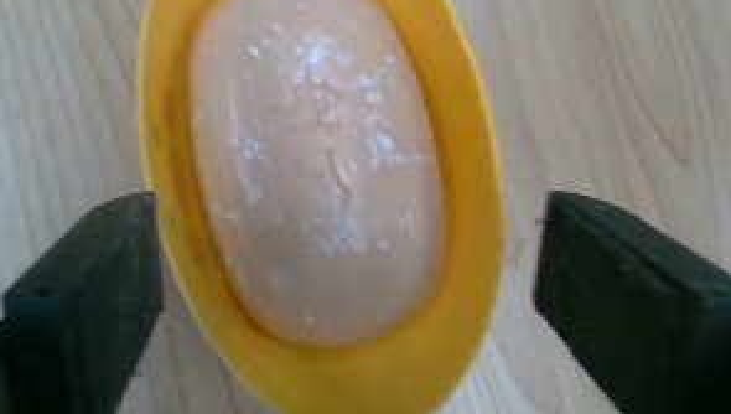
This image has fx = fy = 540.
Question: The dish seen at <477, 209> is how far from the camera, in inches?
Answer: 5.4 inches

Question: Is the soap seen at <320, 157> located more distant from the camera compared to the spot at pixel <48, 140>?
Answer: no

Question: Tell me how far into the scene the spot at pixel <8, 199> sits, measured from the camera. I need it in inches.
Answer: 6.3 inches

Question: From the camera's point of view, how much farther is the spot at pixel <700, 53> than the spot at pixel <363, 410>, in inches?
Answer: 2.7 inches

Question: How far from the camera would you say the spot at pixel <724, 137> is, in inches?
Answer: 7.5 inches

